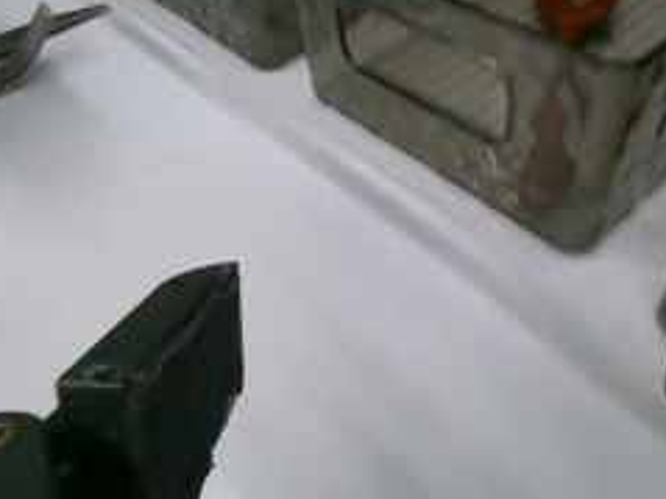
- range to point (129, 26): 35.6 cm
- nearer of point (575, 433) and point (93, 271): point (575, 433)
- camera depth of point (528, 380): 17.7 cm
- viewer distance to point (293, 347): 19.8 cm
